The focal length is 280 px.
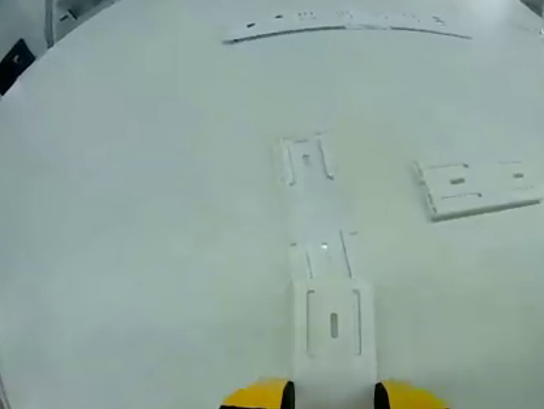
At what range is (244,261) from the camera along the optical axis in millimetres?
141

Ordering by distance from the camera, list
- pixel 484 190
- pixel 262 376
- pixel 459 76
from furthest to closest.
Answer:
1. pixel 459 76
2. pixel 484 190
3. pixel 262 376

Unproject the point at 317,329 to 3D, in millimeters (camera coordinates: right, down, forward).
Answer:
(20, 59, 119)

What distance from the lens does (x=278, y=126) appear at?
0.178m

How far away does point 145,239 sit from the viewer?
15.8 cm

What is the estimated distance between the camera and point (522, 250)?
0.115m

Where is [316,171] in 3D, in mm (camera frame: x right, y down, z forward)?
(25, -19, 157)

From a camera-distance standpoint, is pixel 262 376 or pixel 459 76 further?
pixel 459 76

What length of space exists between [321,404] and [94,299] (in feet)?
0.500

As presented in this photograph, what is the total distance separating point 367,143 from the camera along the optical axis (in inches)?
6.37

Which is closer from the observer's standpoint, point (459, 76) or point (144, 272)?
point (144, 272)

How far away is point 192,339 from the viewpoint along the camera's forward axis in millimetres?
127

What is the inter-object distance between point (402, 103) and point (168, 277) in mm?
190

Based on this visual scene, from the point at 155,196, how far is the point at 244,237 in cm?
7.0

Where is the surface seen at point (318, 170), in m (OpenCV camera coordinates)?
(0.027, -0.020, 0.157)

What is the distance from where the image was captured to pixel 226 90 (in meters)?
0.205

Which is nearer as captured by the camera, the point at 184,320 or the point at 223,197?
the point at 184,320

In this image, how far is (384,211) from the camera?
0.140m

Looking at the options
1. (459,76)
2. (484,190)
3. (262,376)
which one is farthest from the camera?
(459,76)

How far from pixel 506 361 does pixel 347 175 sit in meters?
0.143

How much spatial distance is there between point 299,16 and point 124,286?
299 millimetres

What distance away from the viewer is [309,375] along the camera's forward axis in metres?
0.110

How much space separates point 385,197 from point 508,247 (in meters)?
0.084
